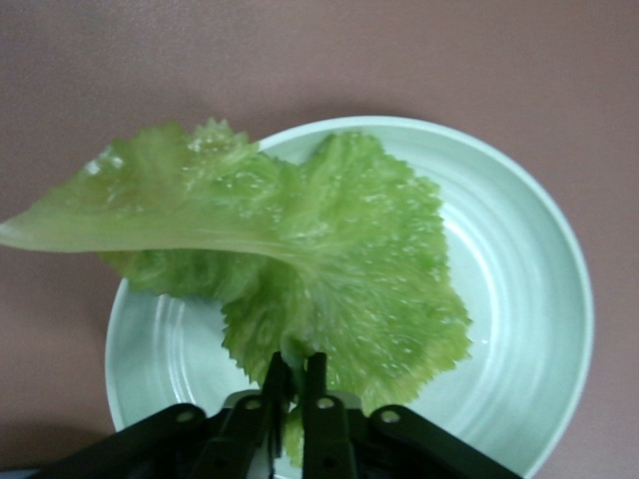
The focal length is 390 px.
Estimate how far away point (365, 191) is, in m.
0.151
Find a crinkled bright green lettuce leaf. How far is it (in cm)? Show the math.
Pixel: (320, 253)
Endpoints: (108, 147), (469, 342)
Apparent span = √((469 - 108)² + (342 - 147)²) = 410 px
True span ≈ 16.1 cm
Depth = focal length × true span / apparent span = 390 × 16.1 / 410 = 15.3 cm
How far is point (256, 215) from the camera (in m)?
0.142
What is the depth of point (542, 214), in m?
0.163
